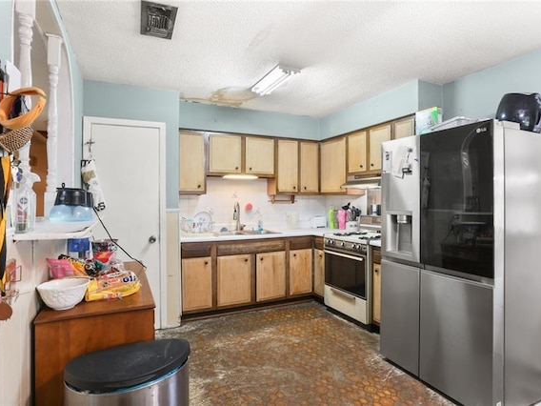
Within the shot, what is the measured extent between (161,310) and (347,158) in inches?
109

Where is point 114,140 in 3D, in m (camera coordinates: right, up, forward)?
(-1.54, 0.62, 3.27)

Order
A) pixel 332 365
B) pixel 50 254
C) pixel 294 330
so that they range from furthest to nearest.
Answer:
1. pixel 294 330
2. pixel 332 365
3. pixel 50 254

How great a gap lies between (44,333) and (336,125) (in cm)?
379

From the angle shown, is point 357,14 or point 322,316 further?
point 322,316

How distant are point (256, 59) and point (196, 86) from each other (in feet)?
3.00

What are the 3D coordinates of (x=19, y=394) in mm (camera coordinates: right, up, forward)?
(-932, -710, 1239)

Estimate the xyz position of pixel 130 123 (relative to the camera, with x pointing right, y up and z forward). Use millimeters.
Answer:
(-1401, 800, 3323)

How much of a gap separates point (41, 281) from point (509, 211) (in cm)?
264

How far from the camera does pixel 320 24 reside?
2199 millimetres

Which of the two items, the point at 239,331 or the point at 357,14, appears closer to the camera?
the point at 357,14

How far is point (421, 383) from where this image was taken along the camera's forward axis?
2325 mm

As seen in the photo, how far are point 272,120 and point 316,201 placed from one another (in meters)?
1.41

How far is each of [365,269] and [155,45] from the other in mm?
2718

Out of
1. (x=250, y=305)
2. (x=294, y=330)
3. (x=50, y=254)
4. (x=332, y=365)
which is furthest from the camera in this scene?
(x=250, y=305)

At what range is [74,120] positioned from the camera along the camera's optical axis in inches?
110

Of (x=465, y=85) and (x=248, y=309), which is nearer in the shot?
(x=465, y=85)

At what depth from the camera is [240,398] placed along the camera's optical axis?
7.20ft

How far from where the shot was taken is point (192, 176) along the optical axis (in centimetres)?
390

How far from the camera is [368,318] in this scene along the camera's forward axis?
127 inches

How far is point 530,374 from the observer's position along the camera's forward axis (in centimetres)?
203

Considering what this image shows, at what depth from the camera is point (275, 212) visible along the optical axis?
4.72 metres

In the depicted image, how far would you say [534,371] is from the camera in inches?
80.9
